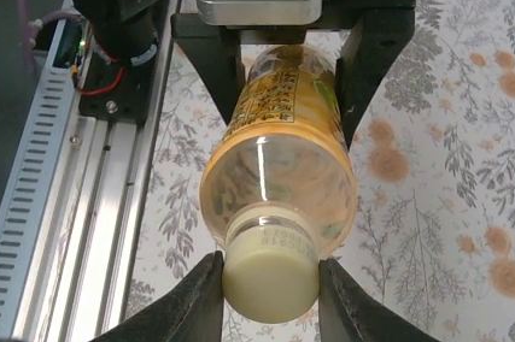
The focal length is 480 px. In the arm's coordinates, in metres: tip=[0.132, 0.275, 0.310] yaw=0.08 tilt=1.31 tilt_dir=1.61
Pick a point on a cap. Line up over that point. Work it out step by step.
Cap: at (270, 265)
Where the gripper would land: (271, 267)
Error right in the image ≈ -0.002 m
Error up in the image ≈ -0.003 m
Image right, in the arm's axes = (cos(yaw), sin(yaw)) = (cos(0.08), sin(0.08)) = (0.997, 0.080)
Image up, in the arm's axes = (-sin(yaw), cos(yaw)) = (-0.080, 0.997)
Move = error right × image right + error up × image up = -0.002 × (0.997, 0.080) + (-0.003) × (-0.080, 0.997) = (-0.002, -0.003) m
Target = tip + move = (0.132, 0.275) + (-0.002, -0.003) = (0.130, 0.272) m
Length of the move = √((-0.002)² + (-0.003)²) = 0.004 m
Lined up to begin with (within 0.02 m)? 0.004 < 0.02, so yes
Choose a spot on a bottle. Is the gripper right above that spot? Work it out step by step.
Bottle: at (279, 187)
Where the gripper would land: (271, 267)
Error right in the image ≈ 0.003 m
Error up in the image ≈ 0.034 m
Image right, in the arm's axes = (cos(yaw), sin(yaw)) = (cos(0.08), sin(0.08)) = (0.997, 0.080)
Image up, in the arm's axes = (-sin(yaw), cos(yaw)) = (-0.080, 0.997)
Move = error right × image right + error up × image up = 0.003 × (0.997, 0.080) + 0.034 × (-0.080, 0.997) = (0.000, 0.034) m
Target = tip + move = (0.132, 0.275) + (0.000, 0.034) = (0.132, 0.309) m
Length of the move = √(0.000² + 0.034²) = 0.034 m
Lined up (within 0.02 m)? 0.034 ≥ 0.02, so no
